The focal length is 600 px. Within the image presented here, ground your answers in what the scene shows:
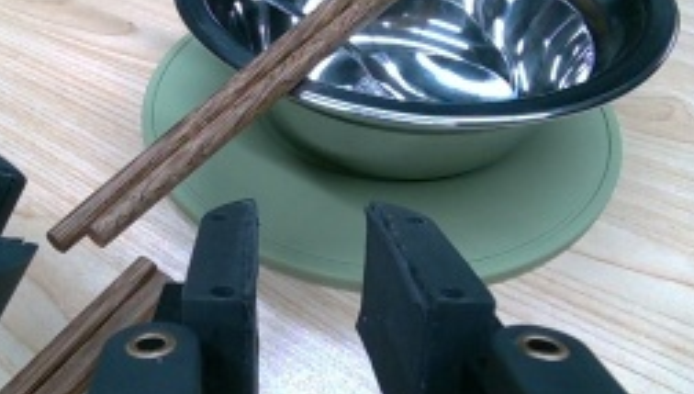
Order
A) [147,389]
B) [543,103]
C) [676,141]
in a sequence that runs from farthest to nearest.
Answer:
[676,141] > [543,103] > [147,389]

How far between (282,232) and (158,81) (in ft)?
0.280

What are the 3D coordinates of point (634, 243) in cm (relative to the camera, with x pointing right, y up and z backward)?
(8.2, -1.4, -18.4)

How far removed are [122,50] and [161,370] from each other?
0.655 feet

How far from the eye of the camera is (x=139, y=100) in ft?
0.696

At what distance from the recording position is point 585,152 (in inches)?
7.98

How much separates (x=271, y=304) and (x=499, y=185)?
0.079 metres

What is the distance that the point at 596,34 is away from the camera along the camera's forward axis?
0.189 meters

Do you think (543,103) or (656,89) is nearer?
(543,103)

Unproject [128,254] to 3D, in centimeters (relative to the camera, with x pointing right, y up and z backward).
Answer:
(-6.2, -1.6, -16.3)

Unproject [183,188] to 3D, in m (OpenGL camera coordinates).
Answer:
(-0.050, 0.003, -0.179)

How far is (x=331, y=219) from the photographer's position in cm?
17.4

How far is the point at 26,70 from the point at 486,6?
0.172 meters

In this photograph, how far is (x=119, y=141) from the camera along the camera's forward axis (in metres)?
0.196

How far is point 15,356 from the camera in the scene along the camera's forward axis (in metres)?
0.138

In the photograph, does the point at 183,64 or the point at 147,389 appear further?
the point at 183,64

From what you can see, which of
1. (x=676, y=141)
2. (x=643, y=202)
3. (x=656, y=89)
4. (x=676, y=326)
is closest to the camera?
(x=676, y=326)

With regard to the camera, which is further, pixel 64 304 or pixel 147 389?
pixel 64 304

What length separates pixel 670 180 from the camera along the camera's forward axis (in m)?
0.205

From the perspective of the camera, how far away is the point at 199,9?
0.521 feet

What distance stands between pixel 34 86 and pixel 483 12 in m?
0.165

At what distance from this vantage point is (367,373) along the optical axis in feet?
0.480

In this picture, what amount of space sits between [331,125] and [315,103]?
26mm
